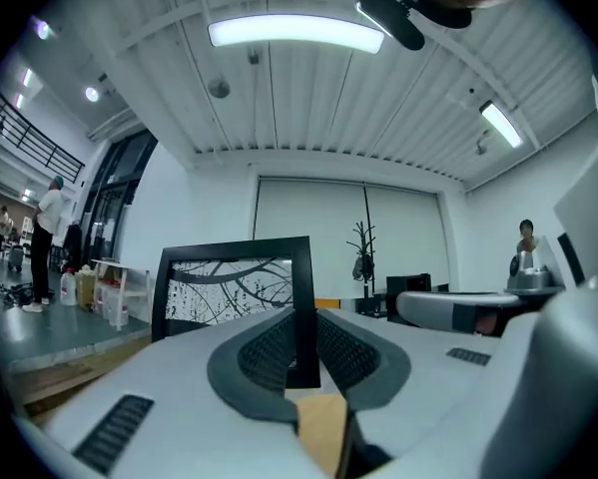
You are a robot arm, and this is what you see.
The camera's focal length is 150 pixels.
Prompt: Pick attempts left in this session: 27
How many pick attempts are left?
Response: 27 pick attempts

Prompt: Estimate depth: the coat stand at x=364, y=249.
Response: 173 cm

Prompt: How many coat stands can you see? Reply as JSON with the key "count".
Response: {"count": 1}

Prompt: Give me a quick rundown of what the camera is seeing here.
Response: It's a wide fisheye view of a bright indoor space with white walls and a ribbed white ceiling. A dark picture frame with a swirling black and white pattern stands near the middle, with pale grey robot or gripper parts in the foreground. People are visible at the left and right, and a dark coat stand is near the back wall.

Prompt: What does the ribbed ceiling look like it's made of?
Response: It looks like corrugated metal painted white.

